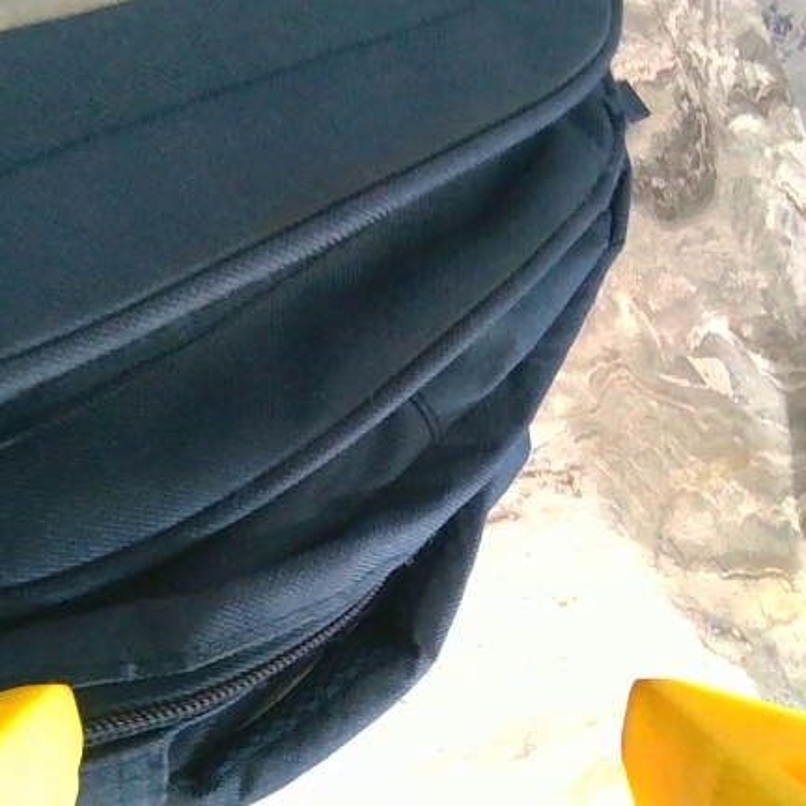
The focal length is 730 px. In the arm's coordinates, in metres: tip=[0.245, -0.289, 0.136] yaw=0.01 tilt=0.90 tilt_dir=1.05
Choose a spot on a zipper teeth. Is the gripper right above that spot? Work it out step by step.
Zipper teeth: at (114, 726)
Spot straight below the gripper: (195, 707)
Gap right in the image ≈ -0.014 m
Gap up in the image ≈ -0.004 m
Image right, in the arm's axes = (cos(yaw), sin(yaw)) = (cos(0.01), sin(0.01)) = (1.000, 0.010)
Image up, in the arm's axes = (-sin(yaw), cos(yaw)) = (-0.010, 1.000)
Move = gap right × image right + gap up × image up = -0.014 × (1.000, 0.010) + (-0.004) × (-0.010, 1.000) = (-0.014, -0.004) m
Target = tip + move = (0.245, -0.289) + (-0.014, -0.004) = (0.231, -0.293) m
Distance to move = √((-0.014)² + (-0.004)²) = 0.015 m
Lined up (within 0.02 m)? 0.015 < 0.02, so yes
